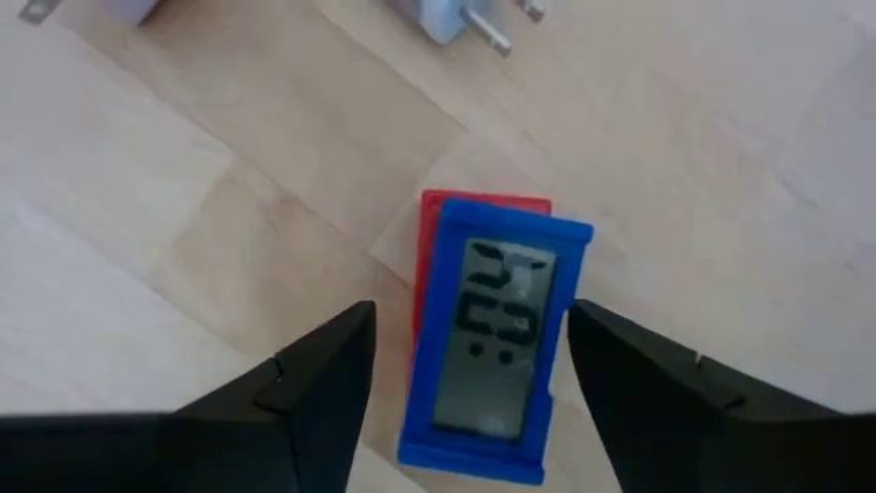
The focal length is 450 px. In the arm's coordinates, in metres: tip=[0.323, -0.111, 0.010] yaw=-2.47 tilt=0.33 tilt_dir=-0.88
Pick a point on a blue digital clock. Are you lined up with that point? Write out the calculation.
Blue digital clock: at (509, 252)
Where the gripper would land: (478, 319)
Offset right in the picture ≈ 0.007 m
Offset up in the picture ≈ 0.016 m
Picture right, in the arm's axes = (cos(yaw), sin(yaw)) = (cos(-2.47), sin(-2.47)) = (-0.783, -0.622)
Picture up, in the arm's axes = (-sin(yaw), cos(yaw)) = (0.622, -0.783)
Move = offset right * picture right + offset up * picture up = 0.007 * (-0.783, -0.622) + 0.016 * (0.622, -0.783) = (0.004, -0.017) m
New position = tip + move = (0.323, -0.111) + (0.004, -0.017) = (0.327, -0.128) m
Distance to move = sqrt(0.004^2 + (-0.017)^2) = 0.017 m
Lined up (within 0.02 m)? 0.017 < 0.02, so yes
